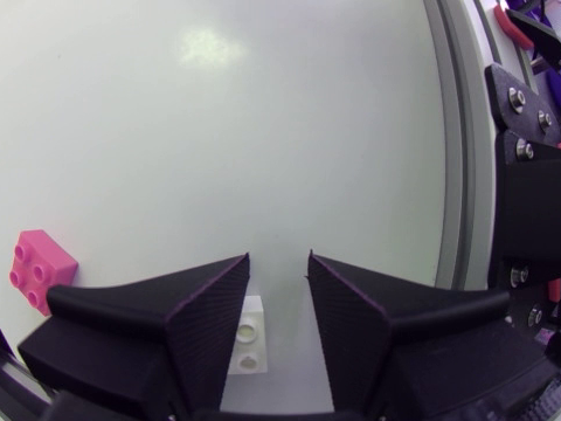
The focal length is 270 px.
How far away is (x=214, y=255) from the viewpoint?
11.5cm

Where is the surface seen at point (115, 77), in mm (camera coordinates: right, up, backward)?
(-86, 67, -106)

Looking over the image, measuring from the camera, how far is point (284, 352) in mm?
120

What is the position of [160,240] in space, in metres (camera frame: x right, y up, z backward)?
(-0.054, -0.014, -0.111)

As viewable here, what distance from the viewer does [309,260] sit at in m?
0.112

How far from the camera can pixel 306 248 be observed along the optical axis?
0.396ft

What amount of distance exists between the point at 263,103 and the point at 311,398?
0.519ft

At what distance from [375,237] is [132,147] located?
125mm

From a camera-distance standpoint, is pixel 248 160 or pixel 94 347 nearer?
pixel 94 347

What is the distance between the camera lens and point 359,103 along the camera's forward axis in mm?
124

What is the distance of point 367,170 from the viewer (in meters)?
0.125

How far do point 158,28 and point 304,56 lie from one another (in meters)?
0.083

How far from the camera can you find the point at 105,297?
0.132 feet

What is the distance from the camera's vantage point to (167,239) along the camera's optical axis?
0.366 feet

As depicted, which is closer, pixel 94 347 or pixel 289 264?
pixel 94 347

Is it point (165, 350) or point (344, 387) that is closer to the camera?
point (165, 350)

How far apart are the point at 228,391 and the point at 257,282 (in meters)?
0.066
